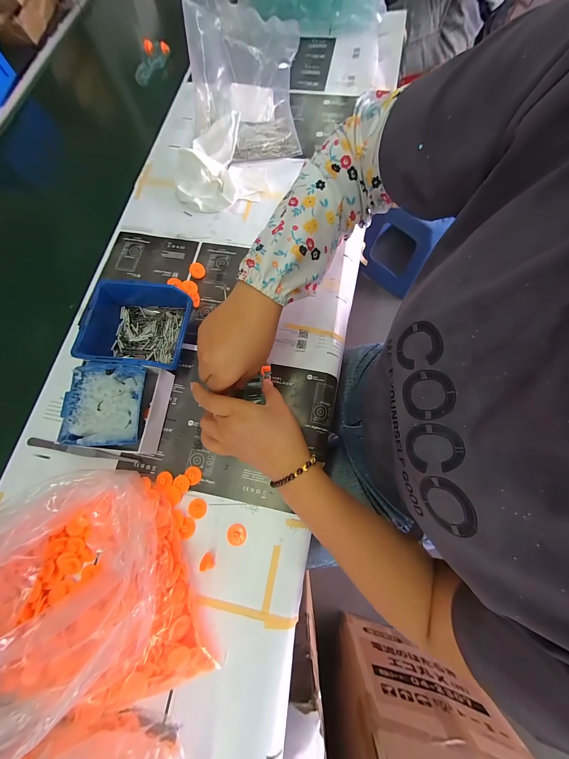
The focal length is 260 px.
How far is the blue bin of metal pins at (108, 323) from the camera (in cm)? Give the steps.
Endpoints: (82, 317), (186, 329)
True span ≈ 14.3 cm
Apparent span = √((186 - 82)² + (329 - 317)²) = 105 px
Depth = focal length × true span / apparent span = 260 × 14.3 / 105 = 35.4 cm
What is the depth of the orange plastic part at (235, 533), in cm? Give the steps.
Endpoints: (236, 523), (236, 546)
True span ≈ 2.7 cm
Apparent span = 546 - 523 = 23 px
Depth = focal length × true span / apparent span = 260 × 2.7 / 23 = 30.5 cm
